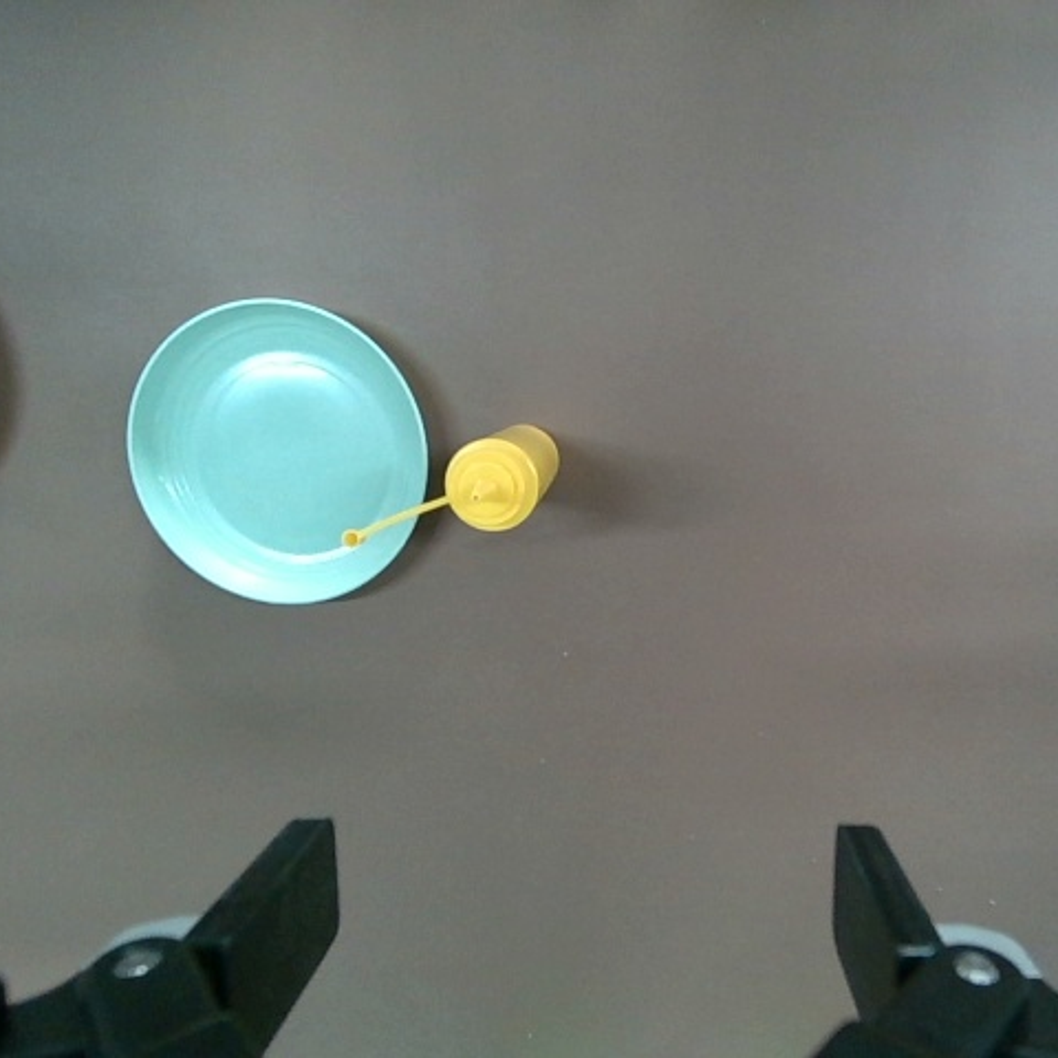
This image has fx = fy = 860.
The mint-green plate located at (x=278, y=439) is approximately 195mm in width.
